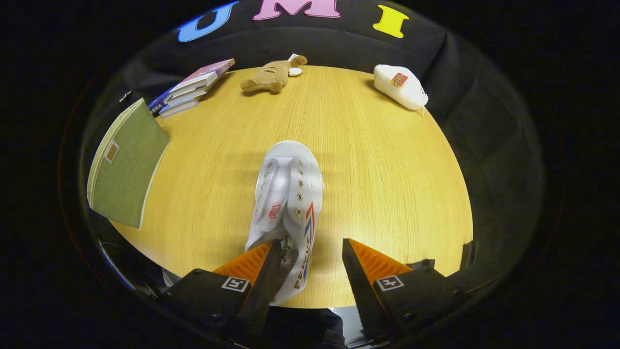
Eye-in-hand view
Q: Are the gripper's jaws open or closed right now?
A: They are open
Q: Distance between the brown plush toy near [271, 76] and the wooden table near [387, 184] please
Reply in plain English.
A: Around 39.9 centimetres, point to point.
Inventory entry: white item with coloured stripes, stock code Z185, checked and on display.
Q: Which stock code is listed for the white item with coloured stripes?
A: Z185
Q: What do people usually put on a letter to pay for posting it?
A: A postage stamp
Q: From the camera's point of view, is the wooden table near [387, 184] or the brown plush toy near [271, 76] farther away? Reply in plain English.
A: My answer is the brown plush toy.
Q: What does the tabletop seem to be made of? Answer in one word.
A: Wood
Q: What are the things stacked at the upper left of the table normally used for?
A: Reading
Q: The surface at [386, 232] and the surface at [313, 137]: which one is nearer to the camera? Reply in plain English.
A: The surface at [386, 232], I think.
